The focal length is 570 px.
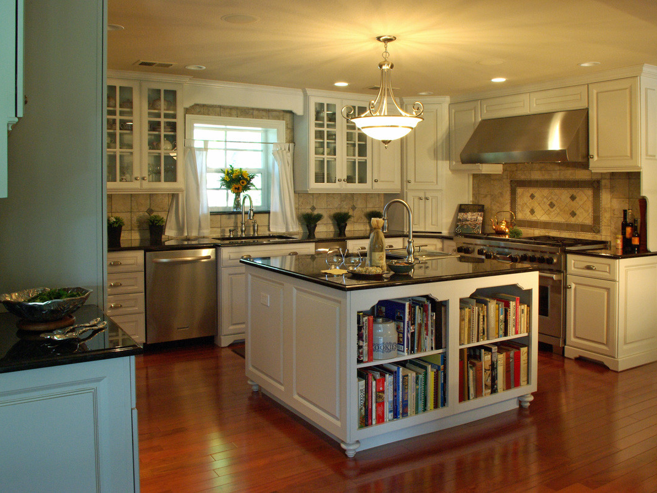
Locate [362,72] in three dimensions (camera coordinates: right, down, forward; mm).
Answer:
(289, -1498, 4938)

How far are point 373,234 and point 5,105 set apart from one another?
2245 millimetres

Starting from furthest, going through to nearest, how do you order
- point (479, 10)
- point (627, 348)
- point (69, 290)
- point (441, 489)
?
1. point (627, 348)
2. point (479, 10)
3. point (441, 489)
4. point (69, 290)

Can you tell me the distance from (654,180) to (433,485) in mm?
3439

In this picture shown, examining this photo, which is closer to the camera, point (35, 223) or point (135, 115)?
point (35, 223)

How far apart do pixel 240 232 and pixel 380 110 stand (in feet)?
8.27

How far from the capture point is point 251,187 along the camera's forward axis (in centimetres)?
592

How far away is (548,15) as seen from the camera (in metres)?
3.34

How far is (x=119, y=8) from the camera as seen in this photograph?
3.23 metres

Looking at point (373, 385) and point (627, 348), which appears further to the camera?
point (627, 348)

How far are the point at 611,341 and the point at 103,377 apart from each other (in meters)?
4.08

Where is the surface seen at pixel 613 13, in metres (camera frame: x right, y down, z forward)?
(1.62, -1.33, 3.28)

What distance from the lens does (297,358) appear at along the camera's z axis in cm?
339

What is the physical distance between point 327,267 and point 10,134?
1.85m

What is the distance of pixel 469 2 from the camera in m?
3.12

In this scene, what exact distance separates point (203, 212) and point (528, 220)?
3.29m

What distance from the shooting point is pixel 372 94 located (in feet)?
20.2

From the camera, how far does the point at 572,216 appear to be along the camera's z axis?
5494 mm

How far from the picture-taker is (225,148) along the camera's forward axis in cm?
580

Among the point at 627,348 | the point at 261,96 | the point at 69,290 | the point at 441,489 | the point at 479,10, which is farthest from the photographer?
the point at 261,96

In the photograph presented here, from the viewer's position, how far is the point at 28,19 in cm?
223

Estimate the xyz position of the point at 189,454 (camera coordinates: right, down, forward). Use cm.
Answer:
(-74, 110, 304)

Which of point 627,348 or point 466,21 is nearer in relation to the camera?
point 466,21
